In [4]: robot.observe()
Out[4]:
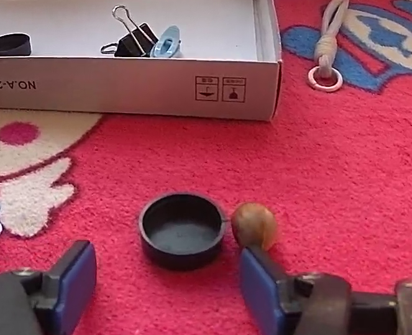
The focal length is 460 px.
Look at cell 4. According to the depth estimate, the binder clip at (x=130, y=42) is 12 in from the camera.
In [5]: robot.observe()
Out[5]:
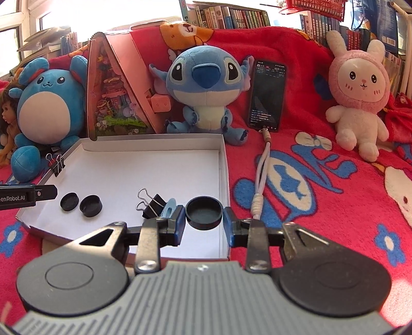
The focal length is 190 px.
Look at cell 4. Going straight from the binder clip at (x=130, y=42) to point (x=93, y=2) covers 6 in.
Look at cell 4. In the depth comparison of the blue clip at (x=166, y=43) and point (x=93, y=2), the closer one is the blue clip at (x=166, y=43).
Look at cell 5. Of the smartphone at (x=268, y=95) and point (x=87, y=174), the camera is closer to point (x=87, y=174).
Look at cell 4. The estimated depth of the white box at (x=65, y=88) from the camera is 10 in.
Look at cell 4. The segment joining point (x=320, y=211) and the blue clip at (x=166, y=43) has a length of 7 in.
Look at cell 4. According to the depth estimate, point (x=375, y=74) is 12 in from the camera.
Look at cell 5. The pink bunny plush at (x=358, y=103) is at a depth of 12 in.
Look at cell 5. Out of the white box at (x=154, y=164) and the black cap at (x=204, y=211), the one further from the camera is the white box.
